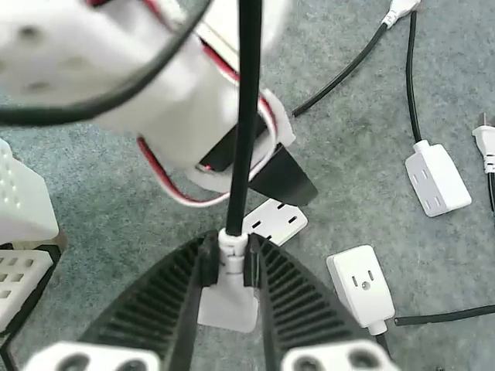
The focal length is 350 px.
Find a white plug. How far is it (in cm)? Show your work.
Location: (354, 270)
Edge pixels: (347, 250), (379, 334)
Size in pixels = sqrt((379 - 347)^2 + (334 - 250)^2) = 90 px
Physical size: about 5.8 cm
Distance from the camera = focal length * physical size / size in pixels = 350 * 5.8 / 90 = 22.6 cm
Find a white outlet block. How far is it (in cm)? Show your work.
Location: (275, 220)
Edge pixels: (252, 211), (298, 230)
Size in pixels = sqrt((298 - 252)^2 + (230 - 211)^2) = 50 px
Physical size: about 3.4 cm
Distance from the camera = focal length * physical size / size in pixels = 350 * 3.4 / 50 = 23.8 cm
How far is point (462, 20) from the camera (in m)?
0.328
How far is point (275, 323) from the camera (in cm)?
8.9
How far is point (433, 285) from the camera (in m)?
0.260
